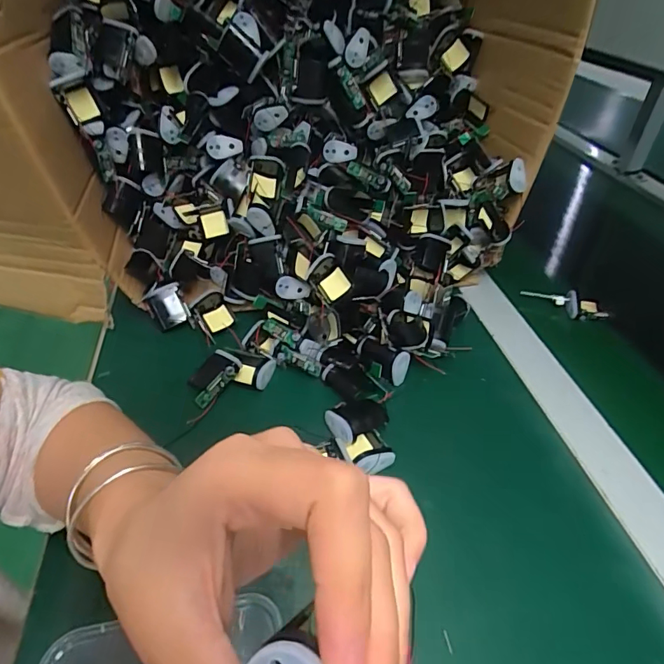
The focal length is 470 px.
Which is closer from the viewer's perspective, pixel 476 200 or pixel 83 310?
pixel 83 310

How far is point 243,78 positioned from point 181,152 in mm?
98

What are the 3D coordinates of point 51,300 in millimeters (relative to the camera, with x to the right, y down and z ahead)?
(-286, -32, 482)

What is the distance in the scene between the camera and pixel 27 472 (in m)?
0.267

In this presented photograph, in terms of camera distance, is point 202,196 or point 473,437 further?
point 202,196

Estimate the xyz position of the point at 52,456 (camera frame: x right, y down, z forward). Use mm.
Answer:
(-158, 70, 267)

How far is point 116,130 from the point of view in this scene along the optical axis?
0.465 meters

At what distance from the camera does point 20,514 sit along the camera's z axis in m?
0.276

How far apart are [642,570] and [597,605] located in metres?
0.046

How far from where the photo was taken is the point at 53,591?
290 mm

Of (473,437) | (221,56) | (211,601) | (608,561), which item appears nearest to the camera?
(211,601)

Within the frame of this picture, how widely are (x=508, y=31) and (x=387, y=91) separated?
136 millimetres

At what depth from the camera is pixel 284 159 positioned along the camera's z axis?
48.7 centimetres

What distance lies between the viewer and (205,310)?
0.490 metres

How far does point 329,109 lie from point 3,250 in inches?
14.27

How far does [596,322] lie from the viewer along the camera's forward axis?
0.536 m

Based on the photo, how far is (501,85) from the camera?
0.525 m

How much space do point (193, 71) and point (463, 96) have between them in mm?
295

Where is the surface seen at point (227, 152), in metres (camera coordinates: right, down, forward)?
(-0.106, -0.182, 0.481)

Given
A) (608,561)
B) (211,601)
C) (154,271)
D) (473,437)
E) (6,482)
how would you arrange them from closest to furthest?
(211,601)
(6,482)
(608,561)
(473,437)
(154,271)

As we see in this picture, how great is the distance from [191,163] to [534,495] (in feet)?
1.495

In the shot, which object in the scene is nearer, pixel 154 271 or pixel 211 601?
pixel 211 601

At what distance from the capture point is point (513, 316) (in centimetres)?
52.5
